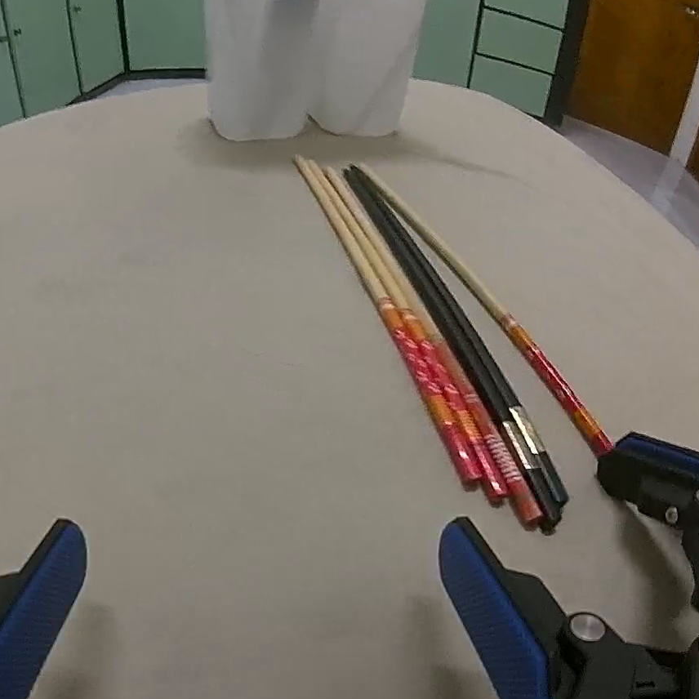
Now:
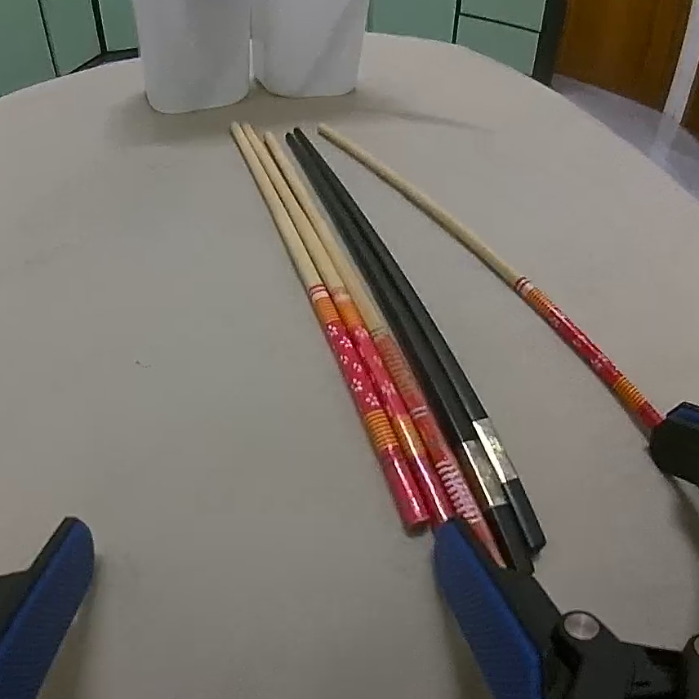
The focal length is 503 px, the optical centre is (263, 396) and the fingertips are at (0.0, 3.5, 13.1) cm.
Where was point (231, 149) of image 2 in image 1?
[296, 179]
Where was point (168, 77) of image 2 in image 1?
[237, 109]
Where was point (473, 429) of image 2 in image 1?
[510, 413]
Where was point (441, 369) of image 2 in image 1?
[484, 368]
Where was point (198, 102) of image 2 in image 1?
[260, 133]
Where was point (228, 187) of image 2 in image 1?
[294, 214]
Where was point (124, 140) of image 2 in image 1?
[192, 163]
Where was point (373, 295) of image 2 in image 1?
[428, 310]
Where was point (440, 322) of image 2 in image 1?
[480, 334]
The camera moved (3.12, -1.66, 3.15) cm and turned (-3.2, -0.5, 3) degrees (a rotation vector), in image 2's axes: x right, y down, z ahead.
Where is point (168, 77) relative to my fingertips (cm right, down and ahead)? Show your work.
In image 1: (237, 109)
Lens distortion: too large to triangulate
Estimated depth ≈ 25.2 cm
Right of the camera ≈ -5.6 cm
Down from the camera ≈ -18.9 cm
Offset = (right, down, depth) − fingertips = (-5.6, -18.9, 25.2) − (0.0, 3.5, 13.1) = (-5.6, -22.4, 12.1) cm
Between the fingers? no
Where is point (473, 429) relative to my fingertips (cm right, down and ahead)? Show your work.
In image 1: (510, 413)
Lens distortion: large, but it has little effect on this depth
Without the rotation = (510, 413) rotated by (3.2, 0.5, -3) degrees = (515, 372)
Disparity in y = 372 − 429 = -57 px
Pixels from centre = 372 − 396 = -24 px
Depth = (focal length × move down − pixels from centre × move ahead) ÷ disparity = (503 × (-1.66) − (-24) × 3.15) ÷ (-57) = (-834.98 − (-75.6)) ÷ (-57) = -759.38 ÷ (-57) = 13.3 cm
Right of the camera ≈ 5.9 cm
Down from the camera ≈ 0.9 cm
Offset = (right, down, depth) − fingertips = (5.9, 0.9, 13.3) − (0.0, 3.5, 13.1) = (5.9, -2.6, 0.2) cm
Between the fingers? no
